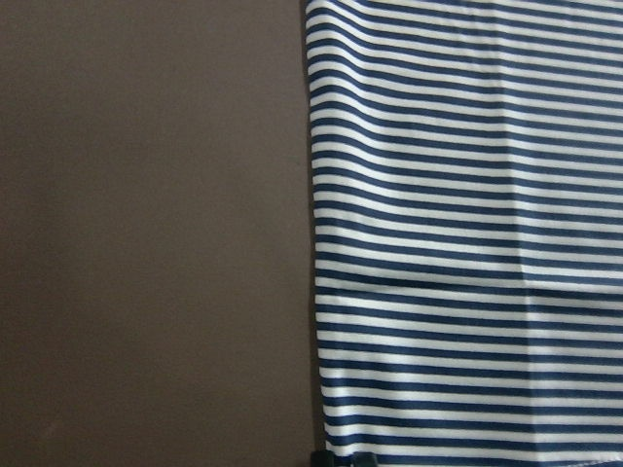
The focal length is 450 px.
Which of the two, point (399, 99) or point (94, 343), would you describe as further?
point (399, 99)

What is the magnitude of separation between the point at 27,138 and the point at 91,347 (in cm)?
8.2

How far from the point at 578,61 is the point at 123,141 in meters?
0.20

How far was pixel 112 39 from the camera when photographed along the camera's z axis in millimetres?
178

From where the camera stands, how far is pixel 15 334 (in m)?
0.16

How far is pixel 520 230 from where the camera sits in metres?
0.18

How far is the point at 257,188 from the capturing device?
0.576 ft

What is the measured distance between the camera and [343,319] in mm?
169

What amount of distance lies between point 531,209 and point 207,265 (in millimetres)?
131

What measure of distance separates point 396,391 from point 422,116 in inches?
4.32

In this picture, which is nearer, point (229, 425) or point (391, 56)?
point (229, 425)

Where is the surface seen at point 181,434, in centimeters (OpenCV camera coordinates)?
(-4.6, 7.1, 16.1)

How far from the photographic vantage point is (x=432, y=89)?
0.622ft

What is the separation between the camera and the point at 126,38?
0.18 metres

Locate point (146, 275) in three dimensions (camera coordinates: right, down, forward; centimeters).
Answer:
(-6.1, 1.5, 16.7)

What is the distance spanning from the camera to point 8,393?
0.515 ft

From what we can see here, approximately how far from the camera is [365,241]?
175mm

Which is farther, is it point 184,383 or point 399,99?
point 399,99

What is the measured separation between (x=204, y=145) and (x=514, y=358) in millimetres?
145

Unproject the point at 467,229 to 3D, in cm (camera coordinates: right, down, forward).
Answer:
(6.2, -0.3, 18.0)

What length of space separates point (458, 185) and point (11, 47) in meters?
0.18
